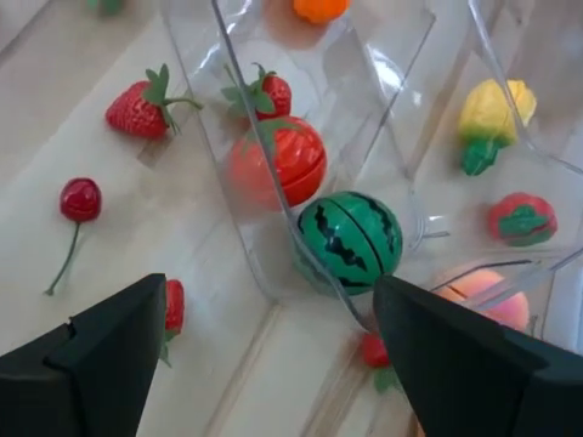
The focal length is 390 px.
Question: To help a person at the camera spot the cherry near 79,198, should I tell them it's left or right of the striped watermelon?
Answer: left

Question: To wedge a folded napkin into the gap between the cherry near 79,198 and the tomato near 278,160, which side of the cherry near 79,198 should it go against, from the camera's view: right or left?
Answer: right

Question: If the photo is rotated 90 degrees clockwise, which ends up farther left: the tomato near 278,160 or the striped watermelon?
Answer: the striped watermelon

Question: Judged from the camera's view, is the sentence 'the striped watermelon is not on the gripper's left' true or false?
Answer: true

